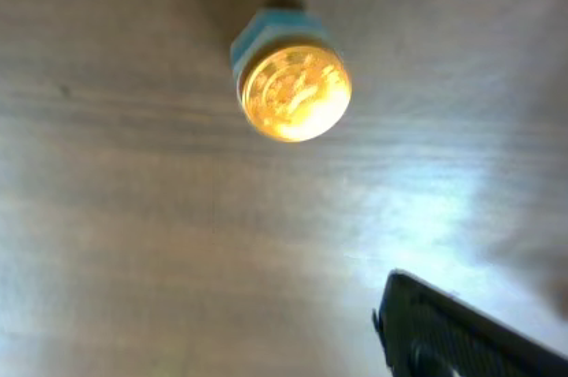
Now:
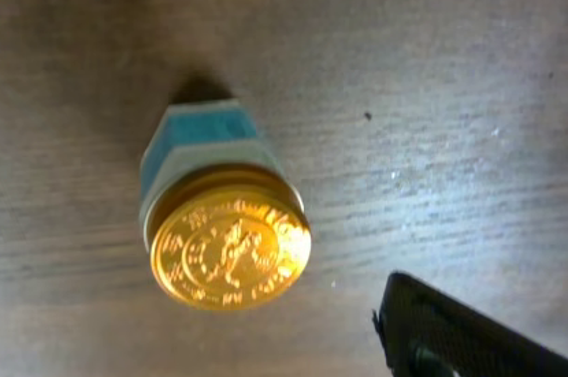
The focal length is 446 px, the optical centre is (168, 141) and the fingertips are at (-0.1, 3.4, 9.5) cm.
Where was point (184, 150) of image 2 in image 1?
[274, 27]
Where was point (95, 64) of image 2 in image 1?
out of view
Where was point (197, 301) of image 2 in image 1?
[264, 126]
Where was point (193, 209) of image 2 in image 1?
[279, 55]
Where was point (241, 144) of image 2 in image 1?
[313, 30]
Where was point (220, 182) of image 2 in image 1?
[300, 42]
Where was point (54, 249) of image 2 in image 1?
[150, 106]
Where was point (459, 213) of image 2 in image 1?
[451, 141]
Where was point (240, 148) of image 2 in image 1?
[313, 31]
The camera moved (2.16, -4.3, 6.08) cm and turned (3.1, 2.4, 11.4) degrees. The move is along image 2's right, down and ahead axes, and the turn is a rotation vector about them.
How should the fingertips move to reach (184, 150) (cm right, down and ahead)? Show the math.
Same point in image 1: (274, 27)
Lens distortion: small
Corrected for the turn = (274, 27) rotated by (-3.1, -2.4, -11.4) degrees = (232, 37)
Parallax in y = 37 - 150 = -113 px
Pixels from centre = 37 - 141 = -104 px
Depth = (focal length * move down - pixels from centre * move ahead) / parallax = (446 * (-4.3) - (-104) * 6.08) / (-113) = (-1917.8 - (-632.32)) / (-113) = -1285.48 / (-113) = 11.4 cm
Right of the camera = (x - centre x) * depth / focal length = (184 - 168) * 11.4 / 446 = 0.4 cm
Down from the camera = (y - centre y) * depth / focal length = (150 - 141) * 11.4 / 446 = 0.2 cm
From the fingertips = (right, down, depth) - fingertips = (0.4, 0.2, 11.4) - (-0.1, 3.4, 9.5) = (0.5, -3.2, 1.9) cm
Between the fingers? no
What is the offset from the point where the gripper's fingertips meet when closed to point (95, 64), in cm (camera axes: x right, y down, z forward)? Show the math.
Same point in image 1: out of view, so can't triangulate
Depth by eye: about 13.6 cm
Right of the camera = (x - centre x) * depth / focal length = (95 - 168) * 13.6 / 446 = -2.2 cm
Down from the camera = (y - centre y) * depth / focal length = (64 - 141) * 13.6 / 446 = -2.3 cm
From the fingertips = (right, down, depth) - fingertips = (-2.2, -2.3, 13.6) - (-0.1, 3.4, 9.5) = (-2.1, -5.7, 4.1) cm
Between the fingers? no
